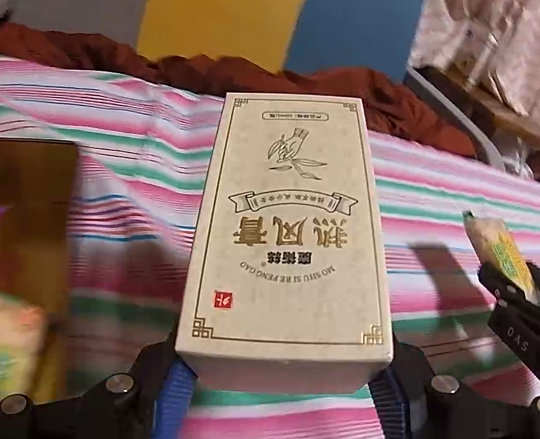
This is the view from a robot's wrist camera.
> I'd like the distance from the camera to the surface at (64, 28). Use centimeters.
That's 73.6 centimeters.
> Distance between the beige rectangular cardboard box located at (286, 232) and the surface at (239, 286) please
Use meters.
About 0.020 meters apart.
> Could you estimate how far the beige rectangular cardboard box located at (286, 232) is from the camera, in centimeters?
Estimated at 10.0 centimeters.
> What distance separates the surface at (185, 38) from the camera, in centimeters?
About 82.5 centimeters.
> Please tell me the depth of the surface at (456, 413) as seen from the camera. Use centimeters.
It's about 6.2 centimeters away.
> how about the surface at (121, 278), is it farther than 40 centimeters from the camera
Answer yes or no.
No
